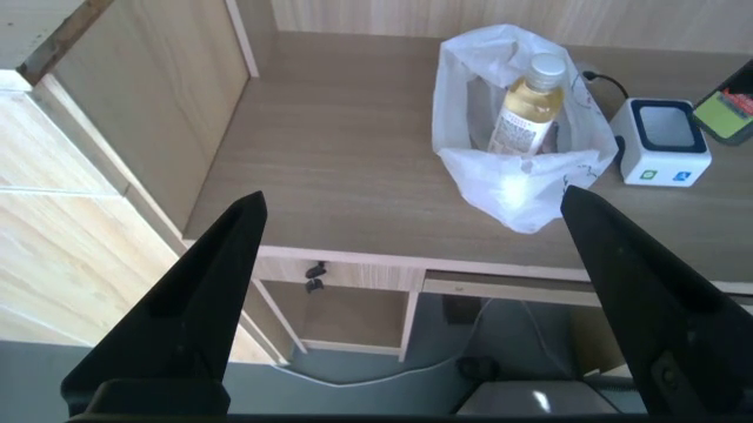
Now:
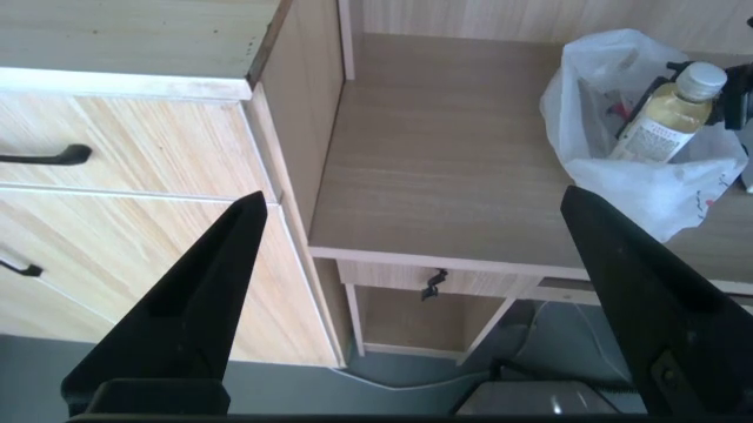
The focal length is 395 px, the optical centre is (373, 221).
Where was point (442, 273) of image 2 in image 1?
[320, 265]
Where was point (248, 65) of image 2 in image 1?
[26, 56]
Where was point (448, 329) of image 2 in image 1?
[388, 325]
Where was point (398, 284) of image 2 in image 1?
[292, 278]
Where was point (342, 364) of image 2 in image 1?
[283, 361]
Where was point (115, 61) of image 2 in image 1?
out of view
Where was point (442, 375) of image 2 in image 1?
[384, 371]
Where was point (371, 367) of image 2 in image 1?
[314, 364]
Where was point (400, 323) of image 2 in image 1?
[340, 320]
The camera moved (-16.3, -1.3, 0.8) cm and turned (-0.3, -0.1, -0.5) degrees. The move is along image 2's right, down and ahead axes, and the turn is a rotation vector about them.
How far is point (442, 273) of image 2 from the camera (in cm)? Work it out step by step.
Same point in image 1: (320, 265)
Lens distortion: small
Without the rotation = (320, 265) rotated by (0.3, 0.1, 0.5) degrees = (320, 262)
Shift in x = 320 - 442 = -122 px
Pixels from centre = 320 - 373 = -53 px
Depth = (focal length * move right - pixels from centre * move ahead) / shift = (395 * (-16.3) - (-53) * 0.8) / (-122) = (-6438.5 - (-42.4)) / (-122) = -6396.1 / (-122) = 52.4 cm
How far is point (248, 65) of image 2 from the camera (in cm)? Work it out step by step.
Same point in image 1: (26, 56)
Lens distortion: small
Without the rotation = (26, 56) rotated by (0.3, 0.1, 0.5) degrees = (28, 51)
Shift in x = 28 - 248 = -220 px
Pixels from centre = 28 - 373 = -345 px
Depth = (focal length * move right - pixels from centre * move ahead) / shift = (395 * (-16.3) - (-345) * 0.8) / (-220) = (-6438.5 - (-276)) / (-220) = -6162.5 / (-220) = 28.0 cm
